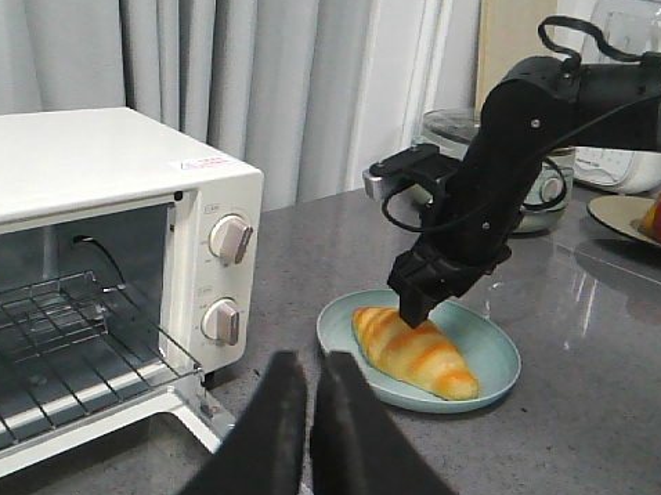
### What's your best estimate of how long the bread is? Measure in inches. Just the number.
5.2

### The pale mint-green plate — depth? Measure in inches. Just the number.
27.7

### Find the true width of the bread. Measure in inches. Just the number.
2.4

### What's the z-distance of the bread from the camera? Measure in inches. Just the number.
24.7

